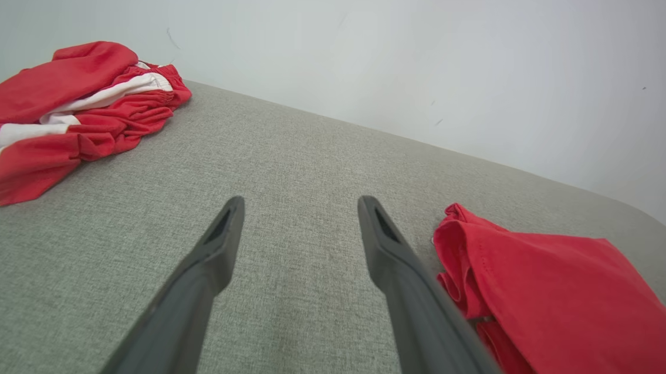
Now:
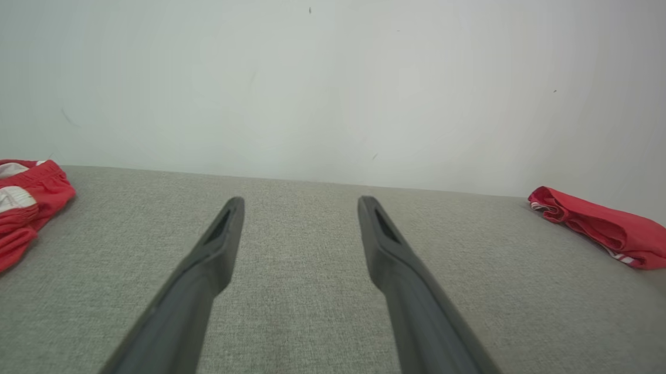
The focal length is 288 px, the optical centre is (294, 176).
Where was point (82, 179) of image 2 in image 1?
[192, 87]
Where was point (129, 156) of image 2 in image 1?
[216, 82]
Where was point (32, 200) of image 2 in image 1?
[170, 88]
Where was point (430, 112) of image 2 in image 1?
[507, 90]
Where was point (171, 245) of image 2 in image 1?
[270, 145]
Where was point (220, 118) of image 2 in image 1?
[303, 60]
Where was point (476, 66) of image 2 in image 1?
[567, 50]
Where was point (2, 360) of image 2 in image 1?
[161, 186]
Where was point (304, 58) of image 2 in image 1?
[394, 13]
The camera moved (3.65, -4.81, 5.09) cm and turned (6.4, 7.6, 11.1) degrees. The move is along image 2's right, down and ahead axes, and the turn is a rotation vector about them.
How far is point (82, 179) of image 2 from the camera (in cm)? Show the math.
Same point in image 1: (192, 87)
Lens distortion: small
Without the rotation = (192, 87) rotated by (-6.4, -7.6, -11.1) degrees = (137, 142)
Parallax in x = 137 - 82 = 55 px
Pixels from centre = 137 - 294 = -157 px
Depth = (focal length * move right - pixels from centre * move ahead) / parallax = (288 * 3.65 - (-157) * 5.09) / 55 = (1051.2 - (-799.13)) / 55 = 1850.33 / 55 = 33.6 cm
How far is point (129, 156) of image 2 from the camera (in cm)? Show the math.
Same point in image 1: (216, 82)
Lens distortion: small
Without the rotation = (216, 82) rotated by (-6.4, -7.6, -11.1) degrees = (162, 133)
Parallax in x = 162 - 129 = 33 px
Pixels from centre = 162 - 294 = -132 px
Depth = (focal length * move right - pixels from centre * move ahead) / parallax = (288 * 3.65 - (-132) * 5.09) / 33 = (1051.2 - (-671.88)) / 33 = 1723.08 / 33 = 52.2 cm
